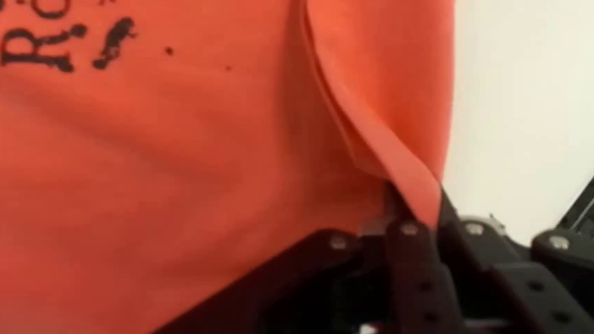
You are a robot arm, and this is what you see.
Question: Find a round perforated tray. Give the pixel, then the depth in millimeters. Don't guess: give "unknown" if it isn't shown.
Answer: unknown

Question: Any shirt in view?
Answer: Yes.

